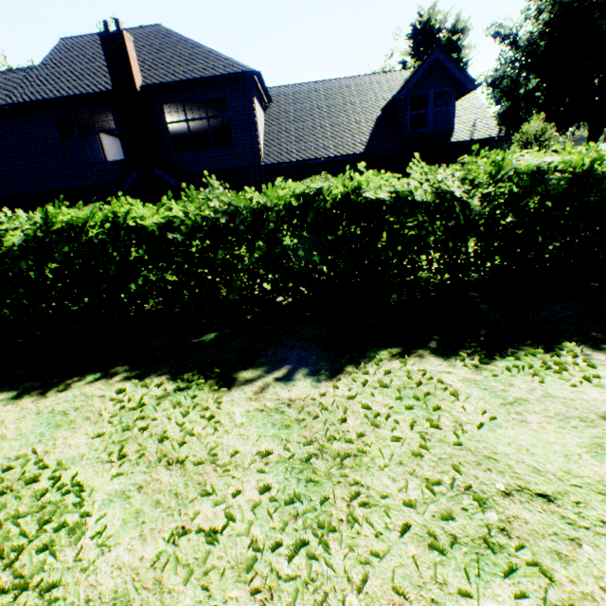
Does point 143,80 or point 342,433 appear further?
point 143,80

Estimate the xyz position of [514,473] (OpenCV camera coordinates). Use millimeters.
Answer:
(1586, 1281, 2271)

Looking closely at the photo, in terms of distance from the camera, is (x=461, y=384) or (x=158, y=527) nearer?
(x=158, y=527)

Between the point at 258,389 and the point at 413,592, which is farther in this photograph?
the point at 258,389

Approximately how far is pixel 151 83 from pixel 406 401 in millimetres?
15657

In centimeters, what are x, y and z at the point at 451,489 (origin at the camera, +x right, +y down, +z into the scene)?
(107, 134, 219)

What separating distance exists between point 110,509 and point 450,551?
2.64 m

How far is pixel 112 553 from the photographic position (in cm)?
224

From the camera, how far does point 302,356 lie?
4277 millimetres

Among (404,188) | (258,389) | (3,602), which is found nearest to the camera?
(3,602)

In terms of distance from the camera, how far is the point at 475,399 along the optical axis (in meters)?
3.07

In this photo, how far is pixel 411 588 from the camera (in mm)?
1770

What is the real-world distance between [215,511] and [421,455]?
1.76m

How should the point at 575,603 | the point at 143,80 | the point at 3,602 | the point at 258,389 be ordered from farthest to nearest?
the point at 143,80
the point at 258,389
the point at 3,602
the point at 575,603

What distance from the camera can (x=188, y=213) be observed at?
5.29 metres

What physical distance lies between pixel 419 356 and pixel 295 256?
271 cm

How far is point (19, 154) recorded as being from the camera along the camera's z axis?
1380 cm

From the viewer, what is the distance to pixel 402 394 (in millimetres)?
3271

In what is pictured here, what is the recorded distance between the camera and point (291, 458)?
2.82 metres

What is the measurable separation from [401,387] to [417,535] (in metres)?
1.41

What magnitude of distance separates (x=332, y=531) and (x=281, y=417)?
1290 mm

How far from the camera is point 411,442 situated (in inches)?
106

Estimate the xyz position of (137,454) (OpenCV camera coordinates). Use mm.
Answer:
(-1675, 1531, 3072)
